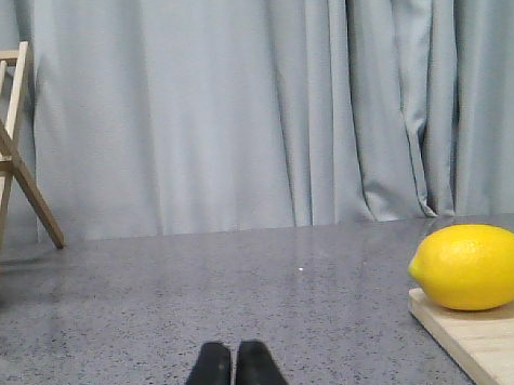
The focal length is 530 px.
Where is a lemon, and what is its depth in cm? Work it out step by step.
Pixel: (468, 266)
Opposite edges: (474, 224), (474, 309)
Size in the image = 309 - 224 = 85 px
Real size ~ 6.3 cm
Distance from the camera = focal length * real size / size in the image = 530 * 6.3 / 85 = 39.3 cm
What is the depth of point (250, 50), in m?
0.719
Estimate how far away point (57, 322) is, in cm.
47.8
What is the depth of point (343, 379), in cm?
35.0
